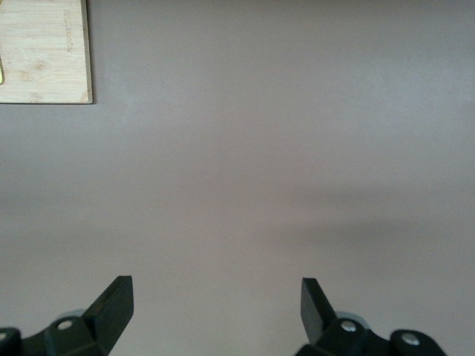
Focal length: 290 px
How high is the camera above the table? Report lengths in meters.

0.549 m.

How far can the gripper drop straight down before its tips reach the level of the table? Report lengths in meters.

0.396 m.

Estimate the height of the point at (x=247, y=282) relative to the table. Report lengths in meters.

0.000 m.

